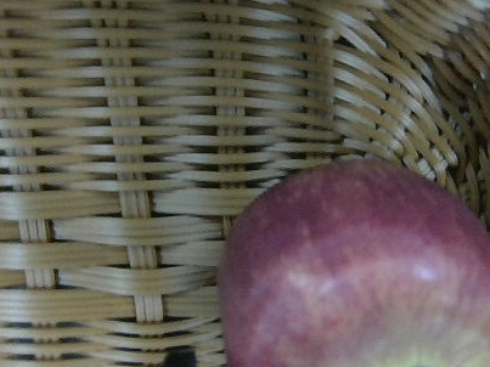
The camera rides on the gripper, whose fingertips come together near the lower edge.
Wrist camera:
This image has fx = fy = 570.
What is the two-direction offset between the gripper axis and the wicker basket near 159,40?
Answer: Go 60 millimeters left and 92 millimeters up.
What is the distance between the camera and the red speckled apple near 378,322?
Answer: ~119 millimeters.
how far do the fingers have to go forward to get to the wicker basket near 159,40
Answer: ~20 millimeters.
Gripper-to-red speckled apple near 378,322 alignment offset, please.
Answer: Right by 1 millimeter, up by 28 millimeters.
